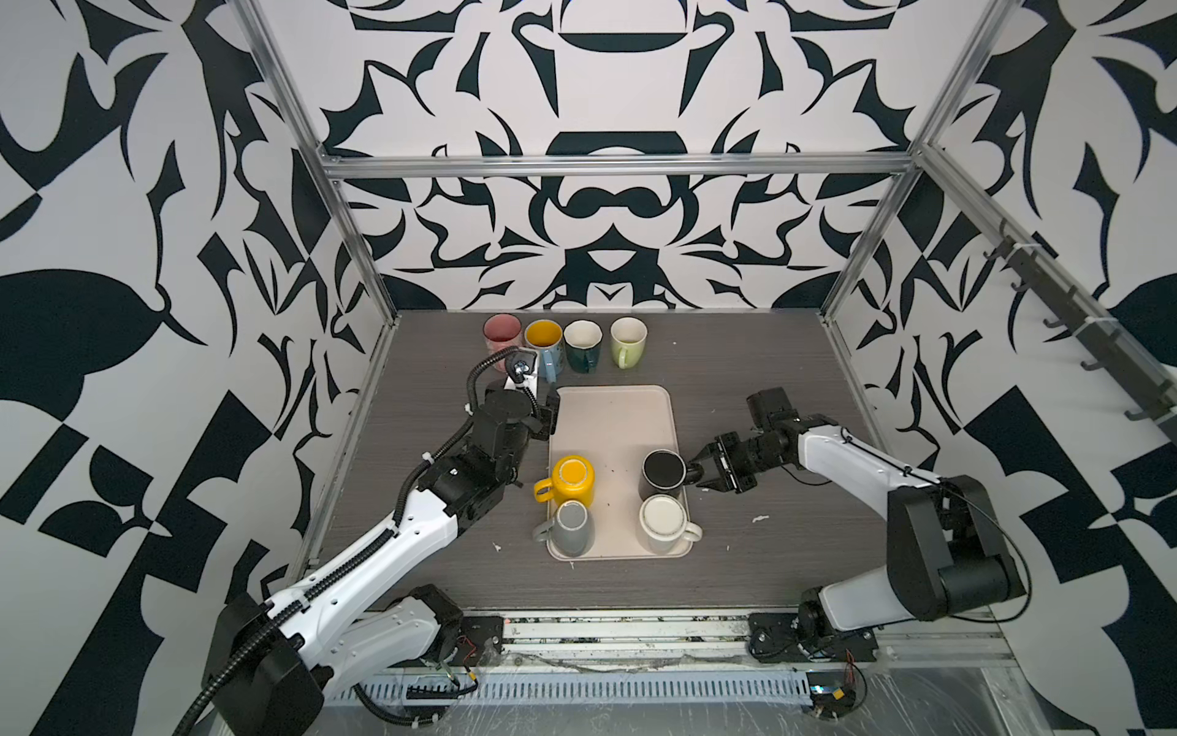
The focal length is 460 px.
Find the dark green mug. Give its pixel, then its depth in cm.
(583, 353), 102.8 cm
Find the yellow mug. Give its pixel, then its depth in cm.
(572, 478), 83.7 cm
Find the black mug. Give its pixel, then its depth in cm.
(666, 470), 84.8 cm
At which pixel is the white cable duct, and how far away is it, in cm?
(725, 686), 71.8 cm
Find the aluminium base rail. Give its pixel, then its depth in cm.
(569, 643), 76.0 cm
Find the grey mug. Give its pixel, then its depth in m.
(568, 530), 0.772 m
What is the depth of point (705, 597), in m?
0.799
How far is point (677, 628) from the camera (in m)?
0.769
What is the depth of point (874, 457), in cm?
55.3
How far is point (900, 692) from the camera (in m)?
0.709
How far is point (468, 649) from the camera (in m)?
0.739
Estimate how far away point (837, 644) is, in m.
0.690
